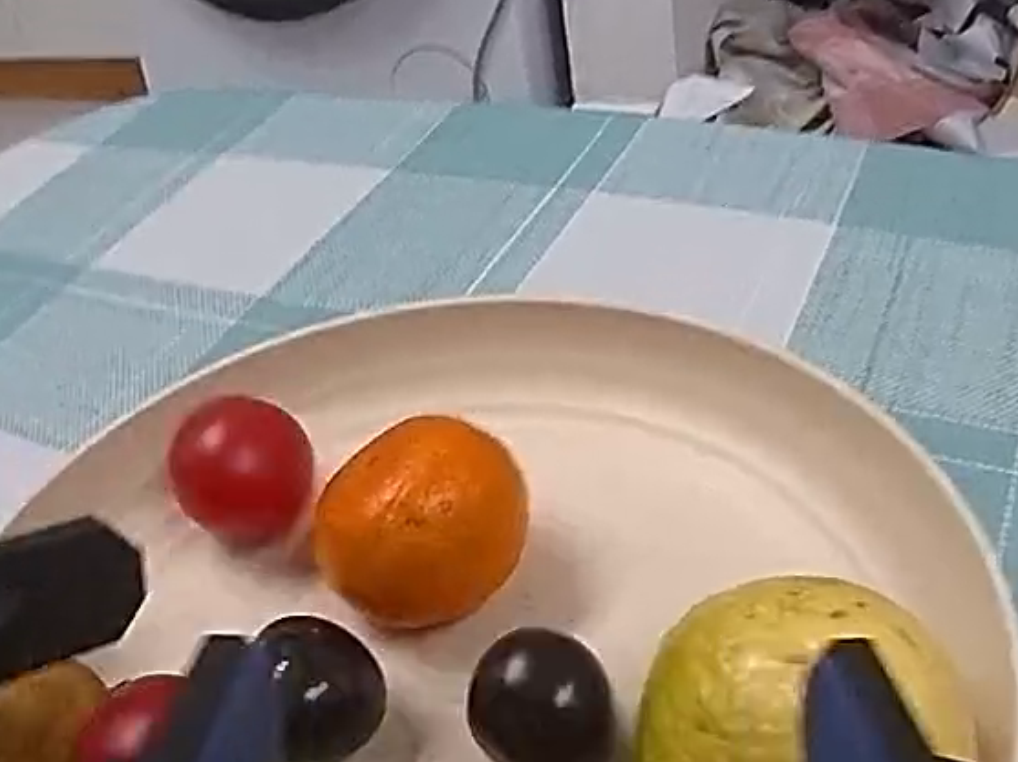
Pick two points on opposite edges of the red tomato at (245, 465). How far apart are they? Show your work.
Real span ≈ 2.9 cm
Opposite edges: (200, 526), (286, 412)
Span in the image = √((286 - 200)² + (526 - 412)²) = 143 px
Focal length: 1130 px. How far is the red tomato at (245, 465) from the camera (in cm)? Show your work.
Distance = focal length · real span / span in the image = 1130 · 2.9 / 143 = 22.9 cm
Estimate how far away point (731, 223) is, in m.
0.320
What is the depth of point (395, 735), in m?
0.194
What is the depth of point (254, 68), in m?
1.331
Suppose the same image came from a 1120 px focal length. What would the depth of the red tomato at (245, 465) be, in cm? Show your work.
Distance = focal length · real span / span in the image = 1120 · 2.9 / 143 = 22.7 cm
